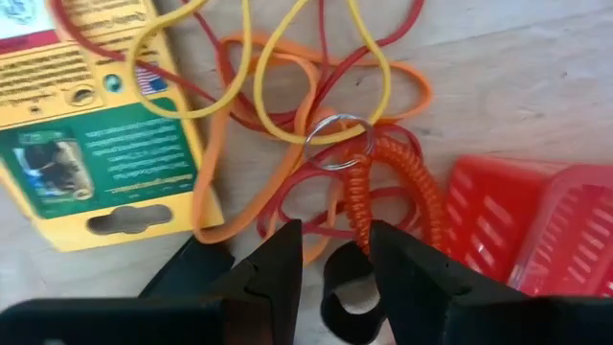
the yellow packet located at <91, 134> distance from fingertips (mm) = 89
